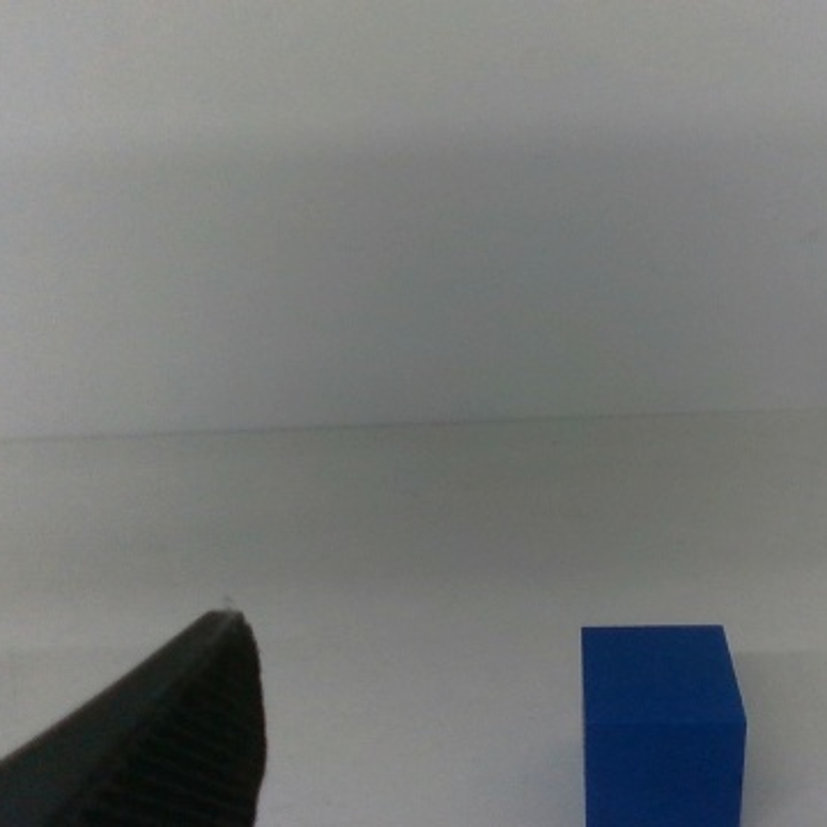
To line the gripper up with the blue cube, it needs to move 1.5in right.
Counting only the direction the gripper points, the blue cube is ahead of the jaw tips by 6.9in.
